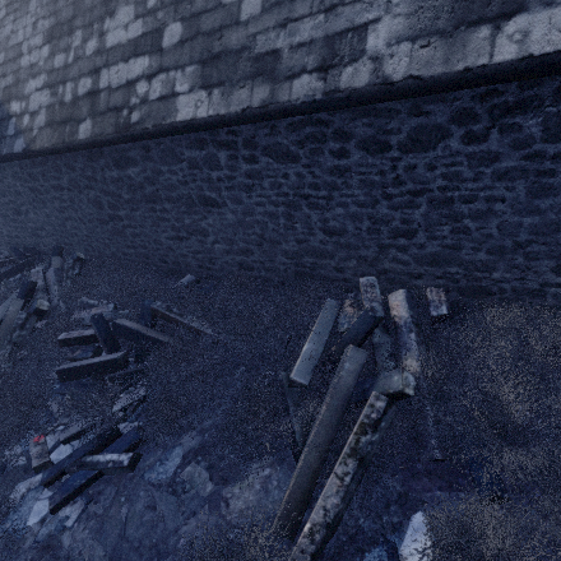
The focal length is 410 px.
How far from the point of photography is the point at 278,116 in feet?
14.0

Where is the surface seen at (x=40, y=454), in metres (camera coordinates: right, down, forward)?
(-3.25, 2.38, 5.56)

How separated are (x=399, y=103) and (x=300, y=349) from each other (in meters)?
2.79

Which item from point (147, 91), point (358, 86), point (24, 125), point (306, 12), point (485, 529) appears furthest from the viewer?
point (24, 125)

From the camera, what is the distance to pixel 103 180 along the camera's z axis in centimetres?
708

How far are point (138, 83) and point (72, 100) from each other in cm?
162

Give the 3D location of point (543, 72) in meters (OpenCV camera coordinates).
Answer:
(1.85, -1.45, 2.88)

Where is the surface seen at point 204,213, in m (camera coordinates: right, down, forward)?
(-1.11, -0.97, 6.28)

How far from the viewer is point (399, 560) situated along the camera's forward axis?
3.16 metres

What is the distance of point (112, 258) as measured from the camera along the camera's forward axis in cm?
897

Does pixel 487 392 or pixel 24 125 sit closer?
pixel 487 392

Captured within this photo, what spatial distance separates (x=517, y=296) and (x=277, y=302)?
318 centimetres

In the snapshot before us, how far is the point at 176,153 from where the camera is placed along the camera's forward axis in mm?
5713

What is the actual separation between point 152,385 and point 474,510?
4.23 m

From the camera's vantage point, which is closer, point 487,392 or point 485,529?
point 485,529

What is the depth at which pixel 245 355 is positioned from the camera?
5.51 m

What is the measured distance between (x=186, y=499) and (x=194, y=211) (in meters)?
3.99

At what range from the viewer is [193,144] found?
214 inches

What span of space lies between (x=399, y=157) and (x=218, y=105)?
2.04m

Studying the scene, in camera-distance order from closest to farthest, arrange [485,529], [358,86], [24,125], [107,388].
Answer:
[485,529], [358,86], [107,388], [24,125]

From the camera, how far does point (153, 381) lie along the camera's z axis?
18.7 ft

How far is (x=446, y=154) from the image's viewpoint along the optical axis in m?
3.80

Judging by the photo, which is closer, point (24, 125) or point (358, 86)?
point (358, 86)
